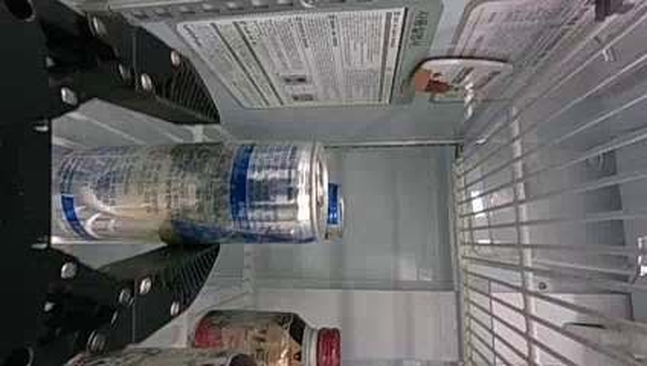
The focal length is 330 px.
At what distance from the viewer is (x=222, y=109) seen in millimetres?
328

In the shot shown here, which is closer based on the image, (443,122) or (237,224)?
(237,224)

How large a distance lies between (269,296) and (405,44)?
0.359 m

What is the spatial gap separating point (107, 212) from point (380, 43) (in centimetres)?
18.7

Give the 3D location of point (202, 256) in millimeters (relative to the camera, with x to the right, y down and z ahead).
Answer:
(-57, 34, 150)

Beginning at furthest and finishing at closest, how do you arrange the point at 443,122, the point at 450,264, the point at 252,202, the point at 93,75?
the point at 450,264 → the point at 443,122 → the point at 252,202 → the point at 93,75

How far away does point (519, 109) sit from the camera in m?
0.268

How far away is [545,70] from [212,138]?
0.969 ft

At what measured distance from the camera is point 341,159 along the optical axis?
1.543ft

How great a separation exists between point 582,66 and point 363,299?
34.1 cm

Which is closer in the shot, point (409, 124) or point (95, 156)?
point (95, 156)

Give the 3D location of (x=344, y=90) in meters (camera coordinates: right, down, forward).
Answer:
(0.013, -0.079, 0.288)

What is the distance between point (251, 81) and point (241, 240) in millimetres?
159

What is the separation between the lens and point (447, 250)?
0.439 metres

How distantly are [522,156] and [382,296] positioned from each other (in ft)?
0.832

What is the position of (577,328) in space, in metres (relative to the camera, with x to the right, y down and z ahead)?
(0.290, 0.172, 0.383)

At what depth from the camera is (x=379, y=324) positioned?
42.0 cm

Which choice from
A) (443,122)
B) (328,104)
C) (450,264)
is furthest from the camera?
(450,264)

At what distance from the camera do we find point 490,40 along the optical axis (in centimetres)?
21.4

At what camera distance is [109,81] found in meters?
0.114

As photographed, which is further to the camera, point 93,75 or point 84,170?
point 84,170

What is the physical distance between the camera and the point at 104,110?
0.658 ft

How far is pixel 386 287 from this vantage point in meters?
0.442
